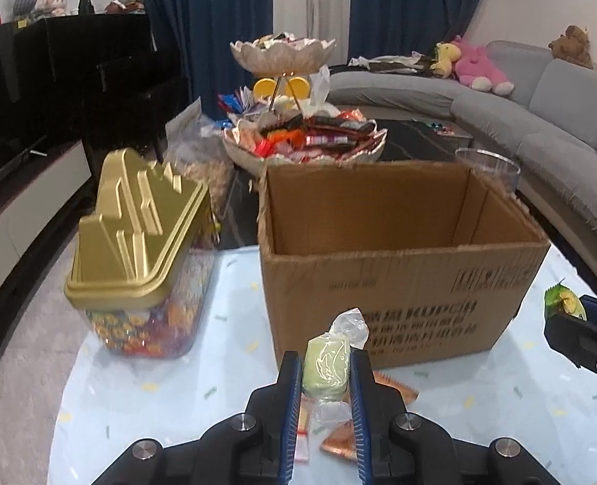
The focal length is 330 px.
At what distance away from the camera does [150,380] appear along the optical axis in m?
0.292

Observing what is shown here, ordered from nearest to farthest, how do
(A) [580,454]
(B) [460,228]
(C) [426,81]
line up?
(A) [580,454] → (B) [460,228] → (C) [426,81]

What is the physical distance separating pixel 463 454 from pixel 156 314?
0.285 m

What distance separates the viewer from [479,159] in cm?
42.3

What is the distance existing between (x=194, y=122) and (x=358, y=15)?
229.0cm

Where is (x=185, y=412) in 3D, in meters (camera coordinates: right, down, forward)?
(-0.110, 0.156, 0.264)

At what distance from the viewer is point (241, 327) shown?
1.138ft

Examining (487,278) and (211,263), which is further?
(211,263)

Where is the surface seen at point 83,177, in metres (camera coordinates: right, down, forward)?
(-1.075, -0.348, 1.360)

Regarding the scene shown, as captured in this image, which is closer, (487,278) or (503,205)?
(487,278)

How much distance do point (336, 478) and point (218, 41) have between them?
2.641m

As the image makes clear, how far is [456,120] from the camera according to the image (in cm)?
167.2

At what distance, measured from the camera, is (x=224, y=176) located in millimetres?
628

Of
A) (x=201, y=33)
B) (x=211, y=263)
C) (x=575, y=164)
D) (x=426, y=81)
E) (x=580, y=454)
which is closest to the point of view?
(x=580, y=454)

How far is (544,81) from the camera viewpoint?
1472 millimetres

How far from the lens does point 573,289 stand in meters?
0.357

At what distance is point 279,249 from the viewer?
1.219 ft

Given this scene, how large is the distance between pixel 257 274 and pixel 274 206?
11.4 centimetres

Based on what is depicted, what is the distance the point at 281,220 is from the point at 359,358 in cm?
25.5

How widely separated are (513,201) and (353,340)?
244 mm

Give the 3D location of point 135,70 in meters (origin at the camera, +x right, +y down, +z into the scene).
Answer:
(-0.965, -1.028, 1.562)

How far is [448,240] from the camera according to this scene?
0.384 metres
